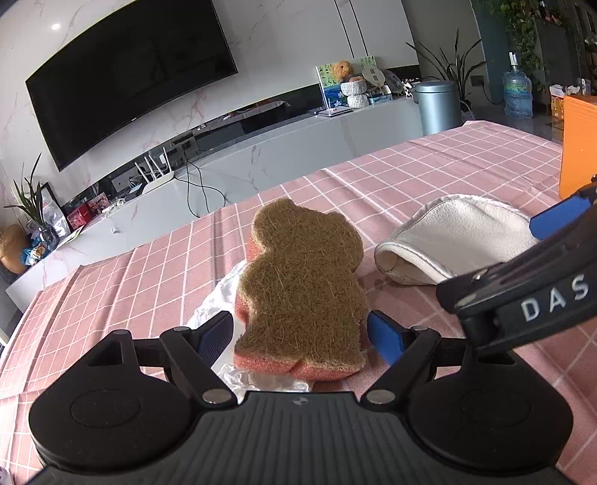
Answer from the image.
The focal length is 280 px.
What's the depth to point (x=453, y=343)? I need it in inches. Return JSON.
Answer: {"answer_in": 3.2}
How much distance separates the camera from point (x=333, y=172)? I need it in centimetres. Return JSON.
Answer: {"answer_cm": 40.5}
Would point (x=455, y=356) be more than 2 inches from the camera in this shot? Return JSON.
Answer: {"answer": true}
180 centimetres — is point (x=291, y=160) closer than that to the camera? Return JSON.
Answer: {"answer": true}
